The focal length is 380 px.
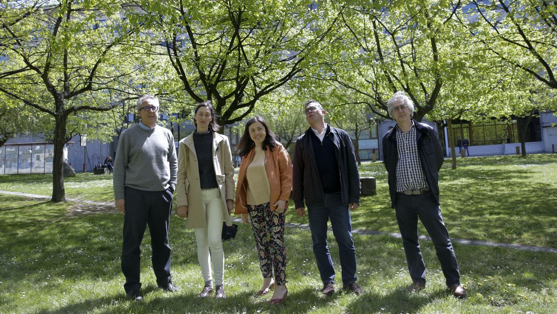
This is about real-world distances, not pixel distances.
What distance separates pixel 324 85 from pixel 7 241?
8.15 meters

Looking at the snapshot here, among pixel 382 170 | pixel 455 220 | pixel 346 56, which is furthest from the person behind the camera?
pixel 382 170

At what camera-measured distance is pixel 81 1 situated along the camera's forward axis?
29.0ft

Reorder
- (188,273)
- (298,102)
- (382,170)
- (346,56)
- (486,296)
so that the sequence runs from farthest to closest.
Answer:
(382,170), (298,102), (346,56), (188,273), (486,296)

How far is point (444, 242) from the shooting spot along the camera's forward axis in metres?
3.96

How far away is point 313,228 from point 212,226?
42.6 inches

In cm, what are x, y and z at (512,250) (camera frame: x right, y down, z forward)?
(367, 147, 593)

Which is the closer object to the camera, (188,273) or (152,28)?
(188,273)

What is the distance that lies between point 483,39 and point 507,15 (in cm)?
98

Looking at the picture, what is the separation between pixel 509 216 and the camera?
862 cm

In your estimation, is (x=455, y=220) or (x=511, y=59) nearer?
(x=455, y=220)

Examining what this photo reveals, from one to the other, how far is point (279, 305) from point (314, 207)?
1056mm

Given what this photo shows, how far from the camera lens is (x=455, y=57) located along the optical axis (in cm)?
1069

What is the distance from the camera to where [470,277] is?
472cm

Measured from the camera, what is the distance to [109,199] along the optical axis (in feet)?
48.0

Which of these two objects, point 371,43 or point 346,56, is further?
point 371,43

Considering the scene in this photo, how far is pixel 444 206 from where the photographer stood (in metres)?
10.3

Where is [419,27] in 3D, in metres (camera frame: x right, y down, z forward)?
(4.05, -3.72, 10.84)

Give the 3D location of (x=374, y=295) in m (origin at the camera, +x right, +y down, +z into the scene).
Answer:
(1.01, 1.46, 3.98)

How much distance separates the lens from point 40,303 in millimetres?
3961

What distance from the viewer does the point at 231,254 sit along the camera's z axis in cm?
623

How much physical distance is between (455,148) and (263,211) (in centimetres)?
4062

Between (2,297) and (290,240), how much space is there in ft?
14.6
